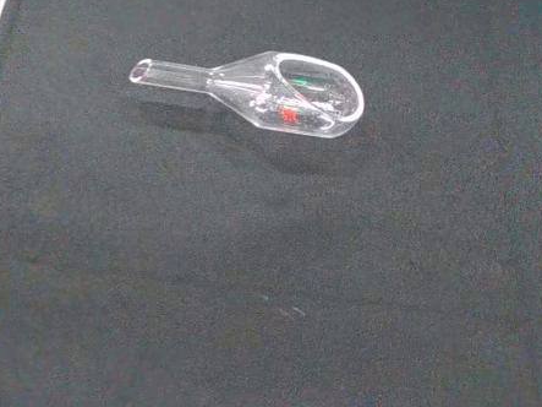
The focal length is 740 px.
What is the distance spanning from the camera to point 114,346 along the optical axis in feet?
0.929

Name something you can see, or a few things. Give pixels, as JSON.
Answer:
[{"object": "small clear scoop", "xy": [267, 95]}]

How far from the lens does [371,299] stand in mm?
313

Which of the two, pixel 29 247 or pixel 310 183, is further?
pixel 310 183

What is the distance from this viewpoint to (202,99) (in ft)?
1.156

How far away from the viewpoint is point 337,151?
35.1 cm

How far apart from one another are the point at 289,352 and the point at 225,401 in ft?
0.104

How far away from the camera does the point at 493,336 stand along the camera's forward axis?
1.032 ft

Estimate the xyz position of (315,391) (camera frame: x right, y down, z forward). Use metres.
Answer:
(0.017, 0.071, 0.288)

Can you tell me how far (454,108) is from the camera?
37.9cm

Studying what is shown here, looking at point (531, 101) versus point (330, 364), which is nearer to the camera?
point (330, 364)

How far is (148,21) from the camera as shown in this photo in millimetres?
373

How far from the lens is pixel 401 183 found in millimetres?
348

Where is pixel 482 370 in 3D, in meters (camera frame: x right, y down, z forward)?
(0.085, 0.067, 0.305)

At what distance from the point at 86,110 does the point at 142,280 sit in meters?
0.088

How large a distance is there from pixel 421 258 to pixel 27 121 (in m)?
0.183

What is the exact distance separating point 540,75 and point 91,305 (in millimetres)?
265

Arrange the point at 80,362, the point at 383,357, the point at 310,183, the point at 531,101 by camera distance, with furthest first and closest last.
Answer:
1. the point at 531,101
2. the point at 310,183
3. the point at 383,357
4. the point at 80,362
